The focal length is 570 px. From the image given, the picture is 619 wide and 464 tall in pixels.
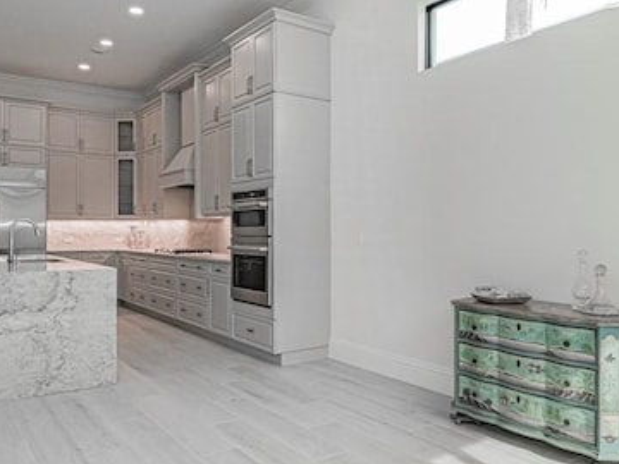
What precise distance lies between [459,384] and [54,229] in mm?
6476

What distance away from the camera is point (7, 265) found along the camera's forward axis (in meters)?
4.23

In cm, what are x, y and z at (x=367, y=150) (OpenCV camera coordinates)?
(45, -64, 439)

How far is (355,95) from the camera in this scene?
452cm

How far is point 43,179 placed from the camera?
7.19 meters

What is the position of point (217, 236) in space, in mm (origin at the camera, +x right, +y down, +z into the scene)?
(-1129, 45, 7019)

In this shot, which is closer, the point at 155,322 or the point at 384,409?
the point at 384,409

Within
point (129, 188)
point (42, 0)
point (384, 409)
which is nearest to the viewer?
point (384, 409)

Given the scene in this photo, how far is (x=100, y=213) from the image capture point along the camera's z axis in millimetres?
7896

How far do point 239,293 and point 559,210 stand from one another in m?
2.79

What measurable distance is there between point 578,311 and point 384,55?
243 cm

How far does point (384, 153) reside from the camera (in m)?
4.22

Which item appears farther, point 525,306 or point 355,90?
point 355,90

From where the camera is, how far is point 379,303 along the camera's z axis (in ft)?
14.0

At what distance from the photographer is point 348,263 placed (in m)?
4.59

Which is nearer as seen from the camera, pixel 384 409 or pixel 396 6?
pixel 384 409

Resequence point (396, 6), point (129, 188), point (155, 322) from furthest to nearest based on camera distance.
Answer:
point (129, 188), point (155, 322), point (396, 6)

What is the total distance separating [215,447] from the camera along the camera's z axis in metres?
2.84

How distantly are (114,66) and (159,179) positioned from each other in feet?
4.87

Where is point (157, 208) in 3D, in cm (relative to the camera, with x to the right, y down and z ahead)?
(-195, -31, 731)

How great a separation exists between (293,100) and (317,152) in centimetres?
47

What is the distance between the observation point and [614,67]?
2763mm

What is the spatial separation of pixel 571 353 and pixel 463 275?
1.10m
